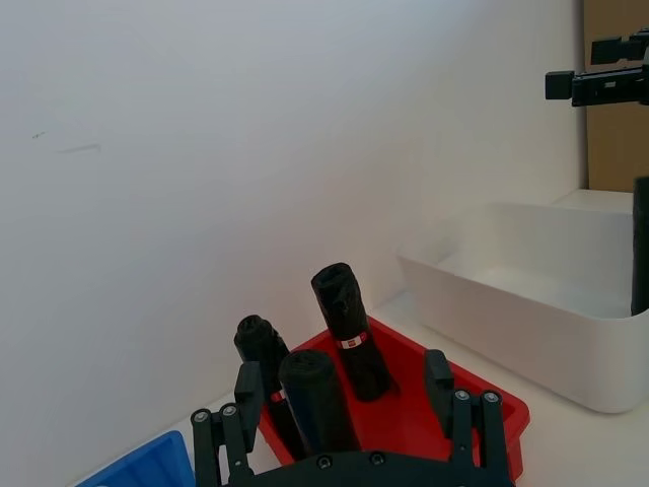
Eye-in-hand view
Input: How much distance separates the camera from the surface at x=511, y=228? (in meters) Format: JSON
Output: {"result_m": 0.579}
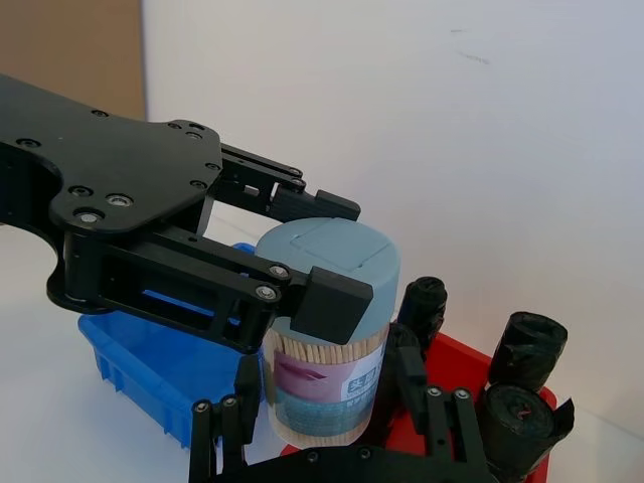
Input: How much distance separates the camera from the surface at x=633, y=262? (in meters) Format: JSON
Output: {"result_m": 0.400}
